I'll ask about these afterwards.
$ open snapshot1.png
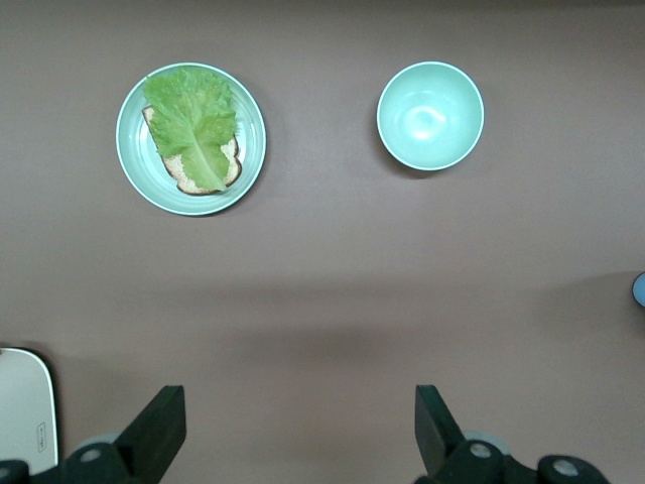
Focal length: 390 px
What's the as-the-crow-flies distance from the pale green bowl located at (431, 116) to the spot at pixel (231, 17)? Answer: about 12.0 inches
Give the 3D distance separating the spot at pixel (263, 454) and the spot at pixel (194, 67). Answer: about 22.1 inches
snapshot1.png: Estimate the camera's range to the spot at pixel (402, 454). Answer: about 23.3 inches
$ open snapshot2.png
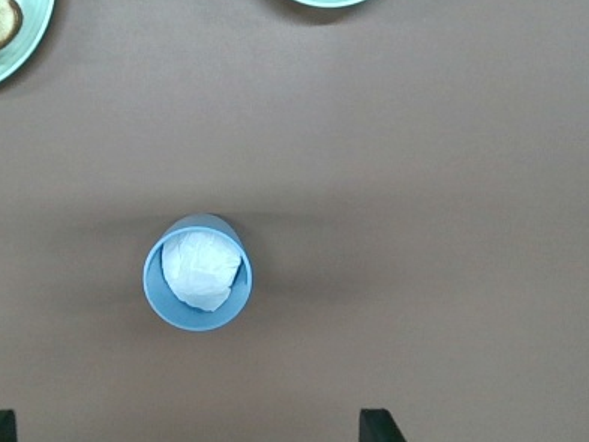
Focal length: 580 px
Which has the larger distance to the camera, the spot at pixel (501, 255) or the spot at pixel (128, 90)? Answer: the spot at pixel (501, 255)
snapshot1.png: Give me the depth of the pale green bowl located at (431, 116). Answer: about 20.9 inches
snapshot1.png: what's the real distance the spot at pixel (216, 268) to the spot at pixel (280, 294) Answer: about 3.9 inches
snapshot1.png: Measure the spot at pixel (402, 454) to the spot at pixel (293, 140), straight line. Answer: about 19.5 inches
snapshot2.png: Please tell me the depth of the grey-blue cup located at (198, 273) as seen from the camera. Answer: about 18.2 inches
